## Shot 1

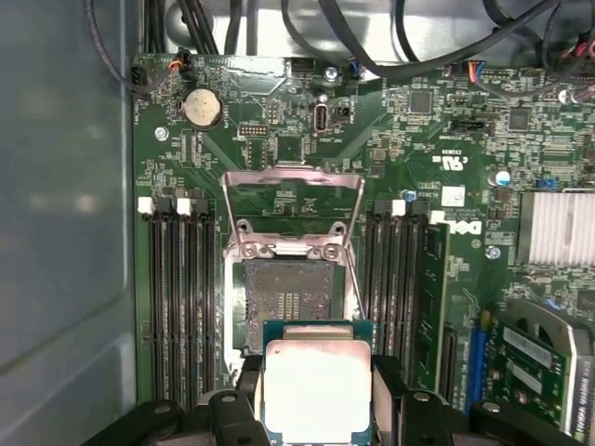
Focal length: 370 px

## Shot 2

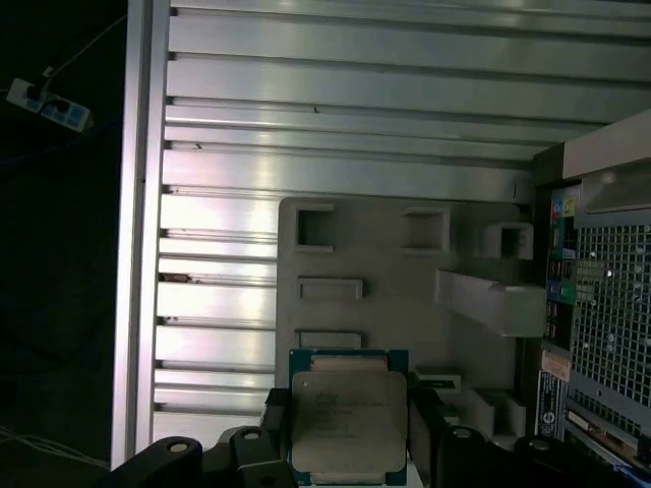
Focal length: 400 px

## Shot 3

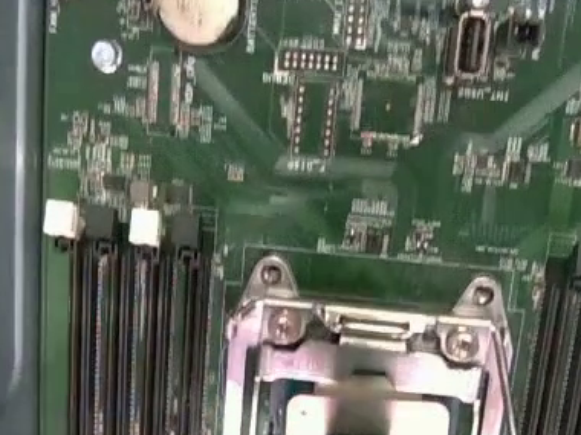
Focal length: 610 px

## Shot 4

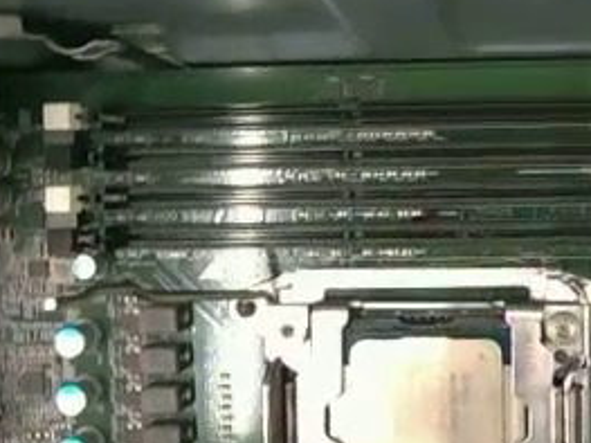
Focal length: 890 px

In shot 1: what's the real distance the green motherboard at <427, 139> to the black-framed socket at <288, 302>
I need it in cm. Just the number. 12.4
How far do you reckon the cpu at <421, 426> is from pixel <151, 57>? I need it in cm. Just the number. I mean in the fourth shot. 11.8
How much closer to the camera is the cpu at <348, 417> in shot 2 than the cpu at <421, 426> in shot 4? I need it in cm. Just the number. 7.7
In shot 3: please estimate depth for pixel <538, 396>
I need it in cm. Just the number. 16.0
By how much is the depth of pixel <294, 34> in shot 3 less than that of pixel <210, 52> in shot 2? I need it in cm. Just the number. 20.3
